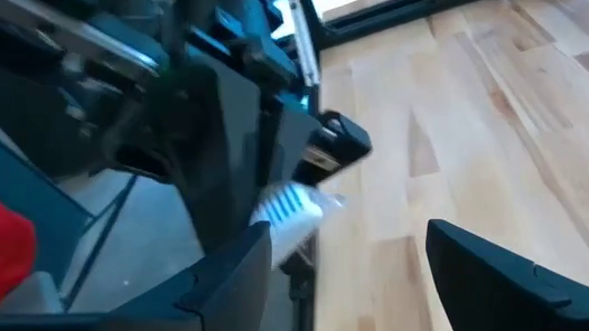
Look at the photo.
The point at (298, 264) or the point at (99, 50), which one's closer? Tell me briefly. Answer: The point at (99, 50).
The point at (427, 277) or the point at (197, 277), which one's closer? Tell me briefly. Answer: The point at (197, 277).
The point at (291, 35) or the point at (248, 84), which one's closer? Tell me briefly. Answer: The point at (248, 84).
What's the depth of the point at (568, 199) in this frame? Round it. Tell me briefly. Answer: I'd say 11 in.
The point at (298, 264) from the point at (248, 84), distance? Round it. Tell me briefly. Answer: approx 8 in
